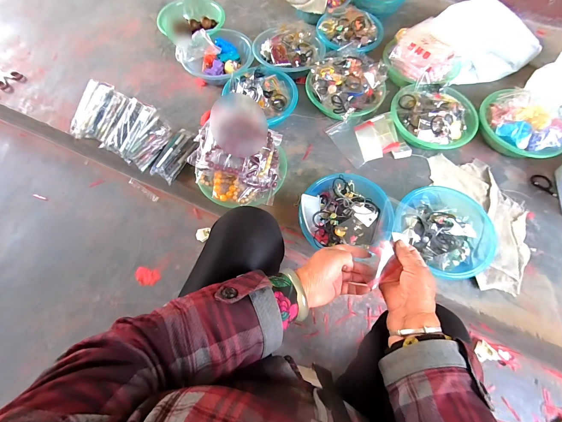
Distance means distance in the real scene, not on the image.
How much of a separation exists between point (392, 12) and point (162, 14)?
86.7cm

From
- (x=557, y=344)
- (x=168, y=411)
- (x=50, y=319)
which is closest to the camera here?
(x=168, y=411)

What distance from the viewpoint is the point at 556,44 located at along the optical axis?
0.984 meters

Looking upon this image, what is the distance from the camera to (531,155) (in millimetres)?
724

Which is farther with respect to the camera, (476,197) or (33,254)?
(33,254)

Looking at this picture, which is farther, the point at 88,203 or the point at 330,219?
the point at 88,203

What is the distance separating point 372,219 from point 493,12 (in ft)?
2.972

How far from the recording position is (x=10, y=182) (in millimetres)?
978

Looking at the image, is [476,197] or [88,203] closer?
[476,197]

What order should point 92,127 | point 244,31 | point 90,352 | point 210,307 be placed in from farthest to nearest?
point 244,31
point 92,127
point 210,307
point 90,352

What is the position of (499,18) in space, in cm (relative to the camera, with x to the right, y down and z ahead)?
(75.4, -66.4, 90.5)

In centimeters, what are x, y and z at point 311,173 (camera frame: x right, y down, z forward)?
(9.0, -11.2, 77.6)

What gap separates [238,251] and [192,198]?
20.15 inches

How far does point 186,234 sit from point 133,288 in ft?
0.750

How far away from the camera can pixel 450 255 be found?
61.6 centimetres

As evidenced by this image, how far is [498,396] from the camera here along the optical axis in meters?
0.707

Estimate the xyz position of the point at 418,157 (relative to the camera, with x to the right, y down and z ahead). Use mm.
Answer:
(408, -159, 780)

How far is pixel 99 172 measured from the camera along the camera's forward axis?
1003mm

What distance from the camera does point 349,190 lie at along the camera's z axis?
2.238ft

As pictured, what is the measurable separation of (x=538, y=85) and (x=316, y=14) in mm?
769

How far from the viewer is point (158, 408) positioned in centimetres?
21.0

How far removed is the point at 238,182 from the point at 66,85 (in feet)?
2.514

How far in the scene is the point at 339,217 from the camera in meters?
0.655
